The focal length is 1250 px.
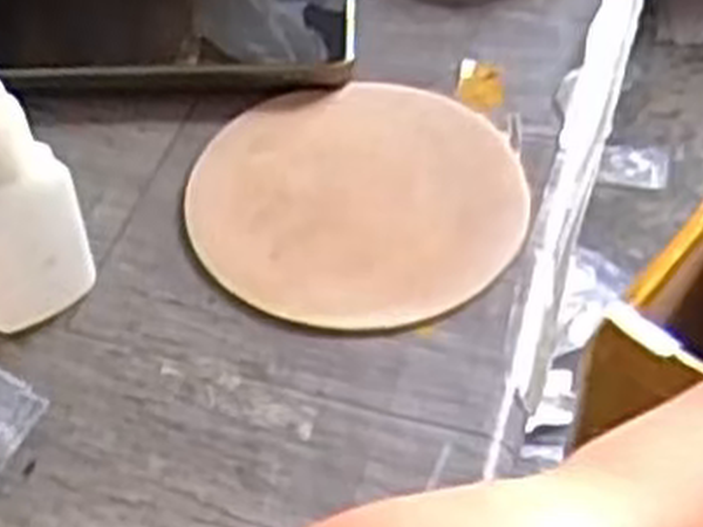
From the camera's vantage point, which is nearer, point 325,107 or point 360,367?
point 360,367

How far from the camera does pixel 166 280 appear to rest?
38.3 centimetres

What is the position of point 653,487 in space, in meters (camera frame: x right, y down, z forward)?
(0.057, 0.043, 0.250)

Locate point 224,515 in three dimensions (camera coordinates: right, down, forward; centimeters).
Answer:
(-3.4, 6.7, 33.2)

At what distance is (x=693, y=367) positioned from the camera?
841 millimetres

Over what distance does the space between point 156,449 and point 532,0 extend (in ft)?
0.747

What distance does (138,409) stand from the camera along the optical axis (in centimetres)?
35.4

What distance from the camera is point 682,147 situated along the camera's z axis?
1.441 meters

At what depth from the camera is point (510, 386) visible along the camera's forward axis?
1.174 feet

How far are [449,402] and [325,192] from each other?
87 mm

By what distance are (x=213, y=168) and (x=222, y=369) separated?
0.254 feet

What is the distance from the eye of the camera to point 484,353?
0.365m

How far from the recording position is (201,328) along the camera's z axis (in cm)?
37.1

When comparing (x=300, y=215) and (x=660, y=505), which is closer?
(x=660, y=505)

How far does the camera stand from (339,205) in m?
0.402

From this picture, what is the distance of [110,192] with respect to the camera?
410 mm

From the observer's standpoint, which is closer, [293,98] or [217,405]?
[217,405]

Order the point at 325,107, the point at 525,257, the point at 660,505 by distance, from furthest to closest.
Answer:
1. the point at 325,107
2. the point at 525,257
3. the point at 660,505

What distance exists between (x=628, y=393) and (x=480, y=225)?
20.06 inches

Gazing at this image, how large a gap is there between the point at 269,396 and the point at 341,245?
59mm

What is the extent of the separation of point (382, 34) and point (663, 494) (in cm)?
24.7

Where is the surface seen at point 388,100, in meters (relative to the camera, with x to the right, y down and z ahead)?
(0.012, -0.056, 0.433)

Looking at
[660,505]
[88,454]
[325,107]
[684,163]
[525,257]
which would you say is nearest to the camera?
[660,505]
